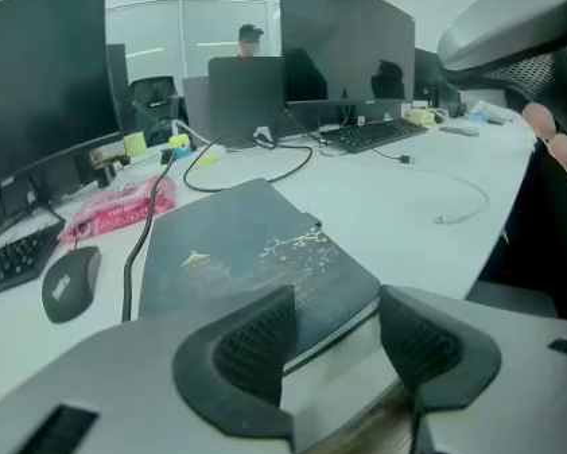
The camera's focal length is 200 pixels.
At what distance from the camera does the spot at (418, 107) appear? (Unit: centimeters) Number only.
103.4
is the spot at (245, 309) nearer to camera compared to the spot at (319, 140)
Yes.
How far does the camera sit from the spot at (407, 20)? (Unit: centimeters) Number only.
43.7
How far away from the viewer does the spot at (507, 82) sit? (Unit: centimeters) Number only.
4.4
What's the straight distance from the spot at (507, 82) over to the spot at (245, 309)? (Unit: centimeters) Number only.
15.4
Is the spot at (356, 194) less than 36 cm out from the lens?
Yes.
